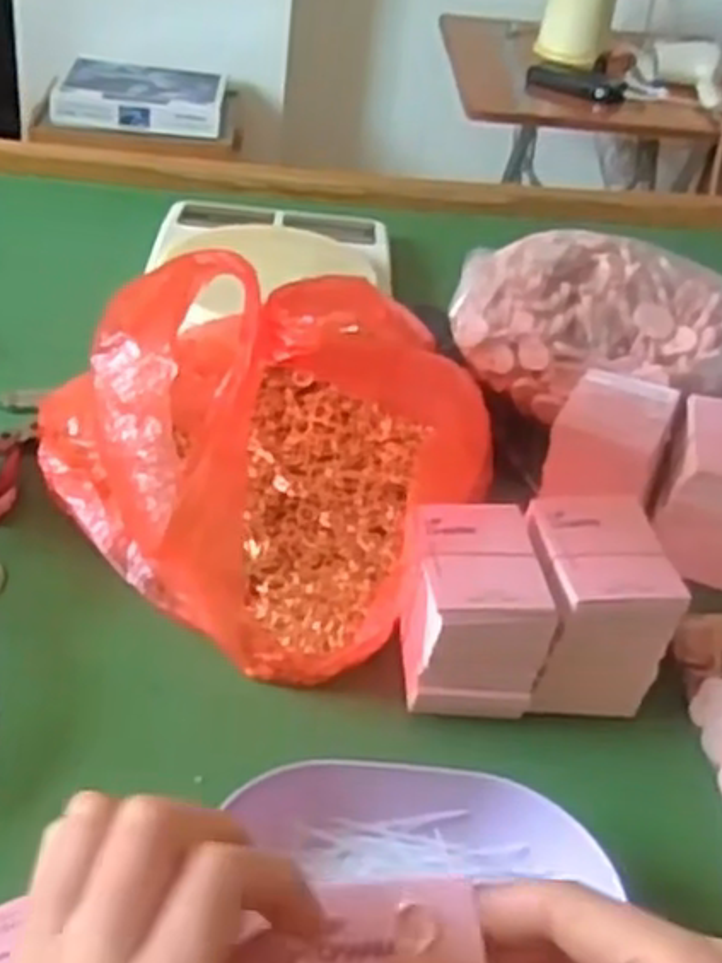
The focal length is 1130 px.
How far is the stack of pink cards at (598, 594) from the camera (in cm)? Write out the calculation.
Opposite edges: (608, 496), (608, 718)
Actual size ≈ 9.6 cm
Size in pixels = 718 − 496 = 222 px
Distance = focal length × actual size / size in pixels = 1130 × 9.6 / 222 = 48.9 cm
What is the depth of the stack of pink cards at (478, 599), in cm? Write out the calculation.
Opposite edges: (478, 504), (479, 717)
Actual size ≈ 9.1 cm
Size in pixels = √((479 − 478)² + (717 − 504)²) = 213 px
Distance = focal length × actual size / size in pixels = 1130 × 9.1 / 213 = 48.3 cm
